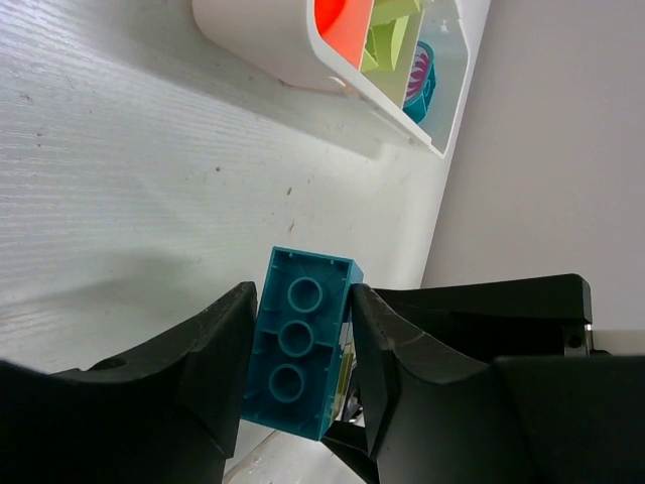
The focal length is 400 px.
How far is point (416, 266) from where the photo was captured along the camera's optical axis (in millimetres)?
696

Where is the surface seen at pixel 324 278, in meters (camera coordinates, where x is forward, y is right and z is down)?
(0.145, 0.000, 0.011)

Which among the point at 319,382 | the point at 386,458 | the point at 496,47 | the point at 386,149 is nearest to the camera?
the point at 386,458

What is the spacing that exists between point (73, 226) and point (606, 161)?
0.796 m

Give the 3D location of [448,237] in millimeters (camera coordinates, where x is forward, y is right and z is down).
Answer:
(800, 253, -20)

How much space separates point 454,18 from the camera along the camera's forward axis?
0.940 feet

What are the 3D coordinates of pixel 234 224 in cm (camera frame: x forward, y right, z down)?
(21.4, -4.9, -1.3)

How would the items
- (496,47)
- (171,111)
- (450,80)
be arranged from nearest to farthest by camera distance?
1. (171,111)
2. (450,80)
3. (496,47)

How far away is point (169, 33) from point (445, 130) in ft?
0.905

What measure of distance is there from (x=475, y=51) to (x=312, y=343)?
705 mm

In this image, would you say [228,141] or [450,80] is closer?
[228,141]

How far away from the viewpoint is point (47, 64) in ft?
0.383

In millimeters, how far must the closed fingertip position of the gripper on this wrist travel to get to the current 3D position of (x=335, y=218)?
185

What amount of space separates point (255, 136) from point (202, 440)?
0.163m

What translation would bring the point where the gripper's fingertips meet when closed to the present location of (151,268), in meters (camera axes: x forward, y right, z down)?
(0.022, -0.070, -0.007)

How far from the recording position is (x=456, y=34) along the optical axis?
0.315 m

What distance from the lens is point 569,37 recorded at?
0.676m

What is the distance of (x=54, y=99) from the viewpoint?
0.121m

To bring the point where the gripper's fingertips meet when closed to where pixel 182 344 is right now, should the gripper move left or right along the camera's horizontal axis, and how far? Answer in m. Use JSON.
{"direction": "left", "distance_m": 0.025}

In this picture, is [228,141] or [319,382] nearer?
[319,382]

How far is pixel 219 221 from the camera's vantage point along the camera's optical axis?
203mm

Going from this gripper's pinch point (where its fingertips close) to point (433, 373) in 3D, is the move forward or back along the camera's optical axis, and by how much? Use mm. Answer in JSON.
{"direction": "back", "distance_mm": 84}

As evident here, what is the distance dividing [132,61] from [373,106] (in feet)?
0.355

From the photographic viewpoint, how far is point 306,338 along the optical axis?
14.0cm

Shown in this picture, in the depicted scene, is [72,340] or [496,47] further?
[496,47]

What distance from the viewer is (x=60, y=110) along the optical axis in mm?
123

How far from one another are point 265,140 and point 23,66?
120mm
